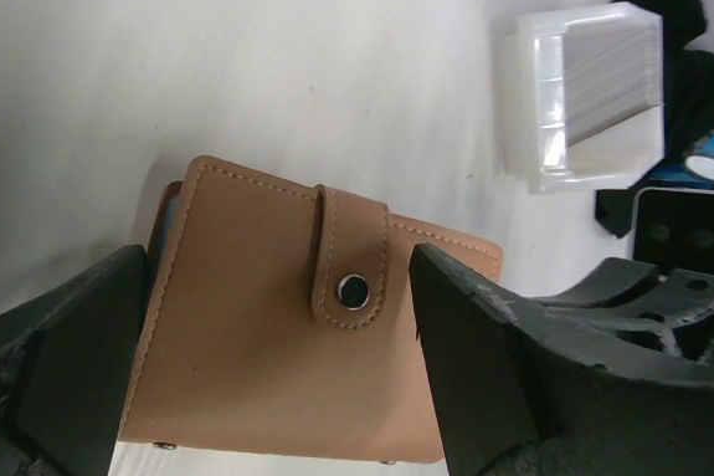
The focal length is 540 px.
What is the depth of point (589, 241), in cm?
58.2
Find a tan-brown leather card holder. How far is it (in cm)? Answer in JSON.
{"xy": [278, 372], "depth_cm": 15.0}
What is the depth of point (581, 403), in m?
0.064
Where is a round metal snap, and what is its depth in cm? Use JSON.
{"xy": [352, 291], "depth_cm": 15.5}
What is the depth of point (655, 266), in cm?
22.9
